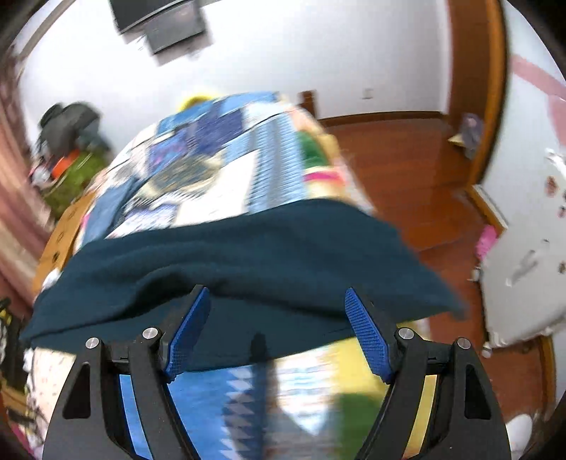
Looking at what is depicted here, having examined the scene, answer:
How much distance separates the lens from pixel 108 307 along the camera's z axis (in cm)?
20.6

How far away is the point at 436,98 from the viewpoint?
132.5 cm

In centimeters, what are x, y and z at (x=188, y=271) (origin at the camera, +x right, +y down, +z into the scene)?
(-8.7, 3.6, 20.0)

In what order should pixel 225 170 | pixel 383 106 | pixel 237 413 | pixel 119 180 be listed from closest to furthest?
pixel 237 413
pixel 225 170
pixel 119 180
pixel 383 106

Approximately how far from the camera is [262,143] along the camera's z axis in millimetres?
456

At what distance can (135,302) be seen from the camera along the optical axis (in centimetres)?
20.2

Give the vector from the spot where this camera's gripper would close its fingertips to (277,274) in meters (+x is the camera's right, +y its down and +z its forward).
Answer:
(0.000, -0.003, 0.057)

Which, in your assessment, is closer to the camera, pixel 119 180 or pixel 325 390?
pixel 325 390

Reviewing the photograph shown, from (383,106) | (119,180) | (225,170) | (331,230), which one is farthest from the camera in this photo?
(383,106)

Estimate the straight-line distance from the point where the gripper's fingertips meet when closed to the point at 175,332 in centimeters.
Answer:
7.0

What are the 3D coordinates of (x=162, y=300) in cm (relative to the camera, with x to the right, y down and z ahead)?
(-12.5, 7.2, 21.0)

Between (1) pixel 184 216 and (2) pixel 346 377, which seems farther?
(1) pixel 184 216

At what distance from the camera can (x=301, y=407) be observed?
12.0 cm

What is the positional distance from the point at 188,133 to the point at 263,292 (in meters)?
0.69

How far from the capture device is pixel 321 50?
1.09m

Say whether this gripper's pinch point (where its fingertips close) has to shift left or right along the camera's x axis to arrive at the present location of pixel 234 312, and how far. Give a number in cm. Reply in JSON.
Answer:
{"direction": "left", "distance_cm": 3.9}

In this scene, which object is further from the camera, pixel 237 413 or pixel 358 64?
pixel 358 64

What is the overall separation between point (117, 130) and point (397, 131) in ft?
7.39

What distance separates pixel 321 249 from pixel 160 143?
30.17 inches

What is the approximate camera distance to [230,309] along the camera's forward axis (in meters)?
0.19

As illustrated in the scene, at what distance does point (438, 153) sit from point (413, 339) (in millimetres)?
1644

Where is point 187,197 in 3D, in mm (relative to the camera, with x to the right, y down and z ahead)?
(-186, -77, 427)

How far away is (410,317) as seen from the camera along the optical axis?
13.5 cm

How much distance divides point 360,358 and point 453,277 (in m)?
0.85

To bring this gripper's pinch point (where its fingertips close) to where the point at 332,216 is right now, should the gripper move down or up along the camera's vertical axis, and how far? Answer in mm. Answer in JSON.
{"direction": "up", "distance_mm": 58}

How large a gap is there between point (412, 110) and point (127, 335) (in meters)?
2.27

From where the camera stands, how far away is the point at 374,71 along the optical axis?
1.21 meters
